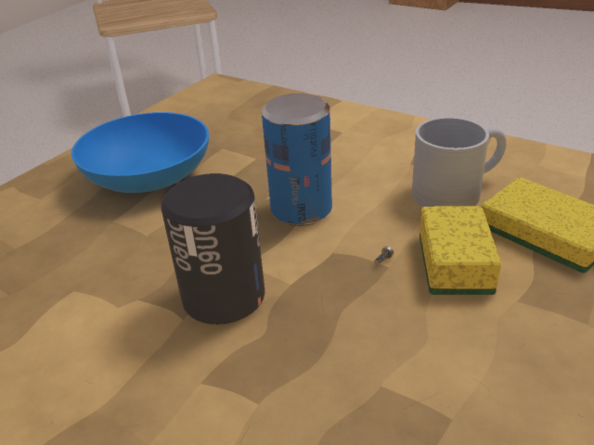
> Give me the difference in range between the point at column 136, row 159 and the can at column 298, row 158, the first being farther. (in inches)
The point at column 136, row 159 is farther by 7.0 in.
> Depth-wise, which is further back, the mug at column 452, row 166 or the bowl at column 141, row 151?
Looks like the bowl.
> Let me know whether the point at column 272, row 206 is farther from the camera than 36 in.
no
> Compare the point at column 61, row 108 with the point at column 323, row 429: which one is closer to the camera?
That's the point at column 323, row 429.
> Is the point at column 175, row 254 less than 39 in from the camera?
yes
